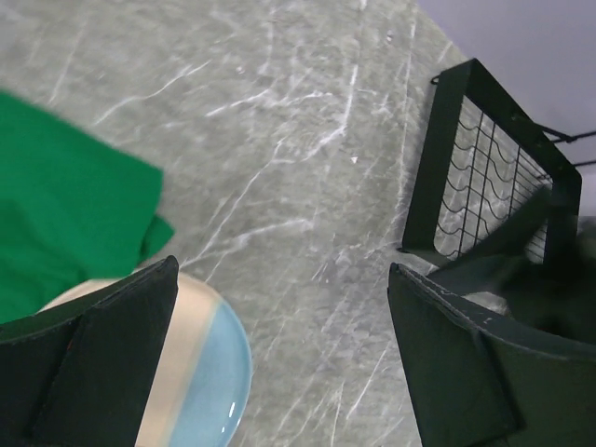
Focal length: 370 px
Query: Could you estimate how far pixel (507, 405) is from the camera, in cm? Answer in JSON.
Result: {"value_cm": 6.5}
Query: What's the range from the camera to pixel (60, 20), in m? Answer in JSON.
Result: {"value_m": 0.300}
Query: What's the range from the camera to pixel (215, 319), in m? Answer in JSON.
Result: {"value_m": 0.353}
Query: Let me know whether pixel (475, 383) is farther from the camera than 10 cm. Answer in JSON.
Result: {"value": false}
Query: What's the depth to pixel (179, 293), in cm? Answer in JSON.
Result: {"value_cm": 33.5}
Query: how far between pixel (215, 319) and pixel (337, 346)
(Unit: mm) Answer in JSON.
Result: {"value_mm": 168}
